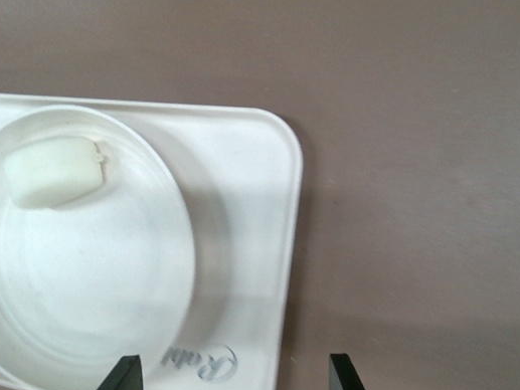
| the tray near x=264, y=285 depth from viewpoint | 25.4cm |
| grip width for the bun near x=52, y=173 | 4.4cm |
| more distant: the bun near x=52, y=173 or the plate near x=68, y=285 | the plate |
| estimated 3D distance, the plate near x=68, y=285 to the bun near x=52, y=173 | 8.9cm |
